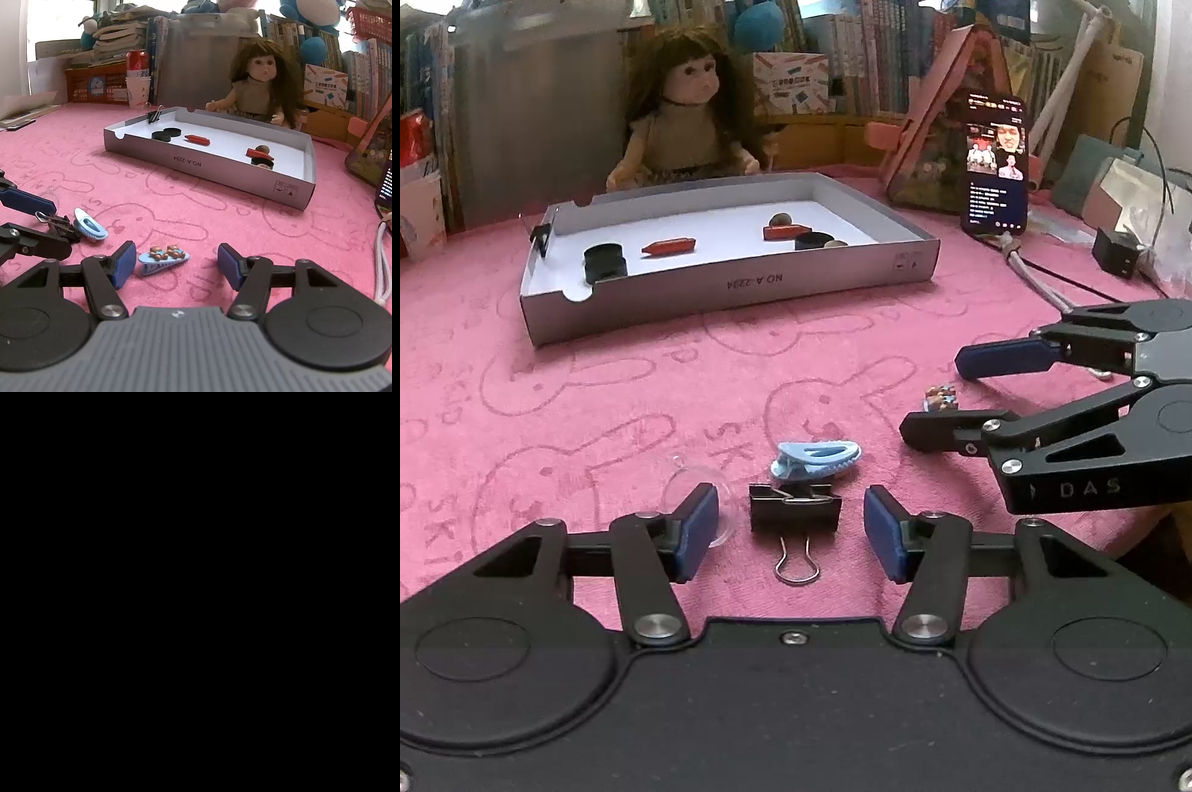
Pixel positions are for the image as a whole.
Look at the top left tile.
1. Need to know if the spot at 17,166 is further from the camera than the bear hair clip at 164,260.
yes
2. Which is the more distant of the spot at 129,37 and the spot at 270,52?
That would be the spot at 129,37.
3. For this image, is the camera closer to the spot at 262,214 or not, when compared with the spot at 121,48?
yes
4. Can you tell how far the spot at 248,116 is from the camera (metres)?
The camera is 0.497 meters from the spot at 248,116.
